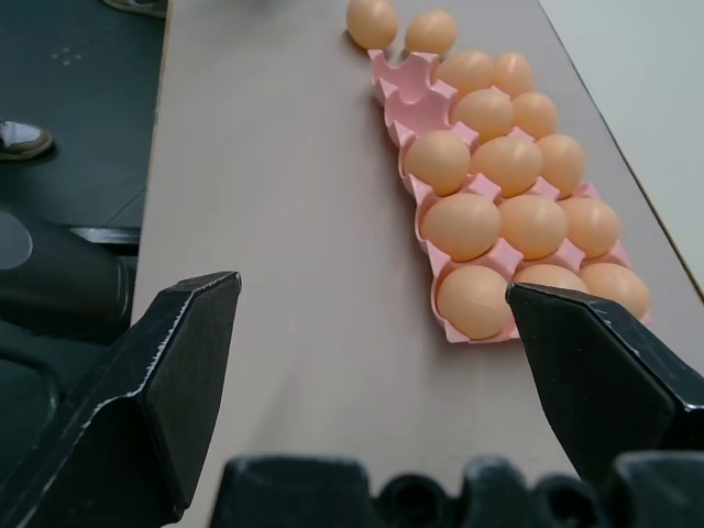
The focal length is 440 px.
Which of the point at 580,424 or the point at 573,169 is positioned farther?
the point at 573,169

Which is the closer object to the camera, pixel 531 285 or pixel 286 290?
pixel 531 285

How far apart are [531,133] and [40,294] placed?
1.290 ft

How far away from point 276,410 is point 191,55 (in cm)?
26.0

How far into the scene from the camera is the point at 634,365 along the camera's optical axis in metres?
0.06

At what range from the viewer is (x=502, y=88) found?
330 millimetres

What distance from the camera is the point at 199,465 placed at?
7.4 cm

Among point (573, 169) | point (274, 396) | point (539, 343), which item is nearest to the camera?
point (539, 343)

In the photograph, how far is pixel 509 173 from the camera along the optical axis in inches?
10.55

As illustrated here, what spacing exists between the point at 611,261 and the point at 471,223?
10.2 centimetres

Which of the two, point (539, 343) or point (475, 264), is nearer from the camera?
point (539, 343)

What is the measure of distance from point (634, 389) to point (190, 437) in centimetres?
6.8

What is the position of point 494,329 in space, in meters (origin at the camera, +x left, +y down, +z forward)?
(-0.073, 0.034, 0.216)

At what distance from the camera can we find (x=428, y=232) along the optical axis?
0.806 feet

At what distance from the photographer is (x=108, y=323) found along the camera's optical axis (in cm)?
40.4

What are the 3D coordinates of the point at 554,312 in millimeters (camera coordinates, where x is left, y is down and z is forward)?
(-39, 10, 82)

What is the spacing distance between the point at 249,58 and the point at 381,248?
0.18 meters

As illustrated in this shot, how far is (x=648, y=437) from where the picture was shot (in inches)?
2.40

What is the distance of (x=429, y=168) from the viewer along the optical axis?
254mm

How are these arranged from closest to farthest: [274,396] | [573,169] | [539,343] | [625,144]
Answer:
[539,343], [274,396], [573,169], [625,144]

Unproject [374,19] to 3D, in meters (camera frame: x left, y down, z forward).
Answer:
(-0.020, -0.190, 0.339)

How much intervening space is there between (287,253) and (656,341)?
0.20m

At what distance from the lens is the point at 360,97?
1.095 ft
